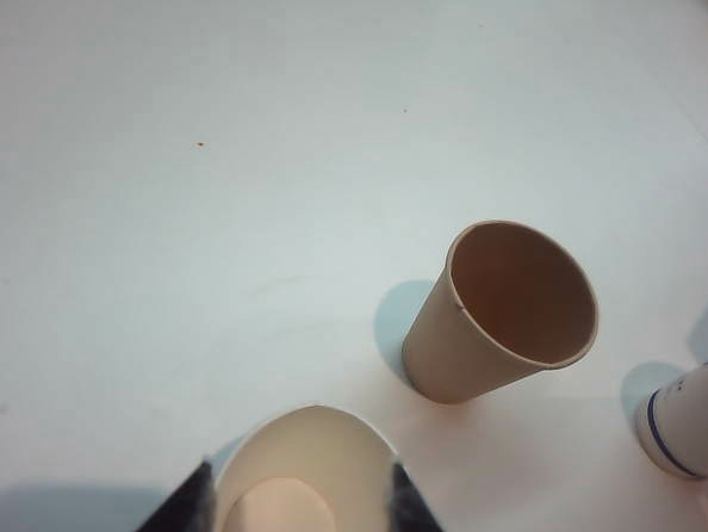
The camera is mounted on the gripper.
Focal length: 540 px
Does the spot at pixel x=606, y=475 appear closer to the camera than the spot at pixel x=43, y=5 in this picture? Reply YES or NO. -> YES
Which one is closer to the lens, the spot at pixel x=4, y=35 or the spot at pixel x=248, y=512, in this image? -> the spot at pixel x=248, y=512
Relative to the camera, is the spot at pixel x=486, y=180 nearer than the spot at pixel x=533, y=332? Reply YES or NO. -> NO
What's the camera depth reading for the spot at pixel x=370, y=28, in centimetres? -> about 47.6 cm
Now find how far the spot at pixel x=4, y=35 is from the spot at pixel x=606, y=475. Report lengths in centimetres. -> about 47.5 cm
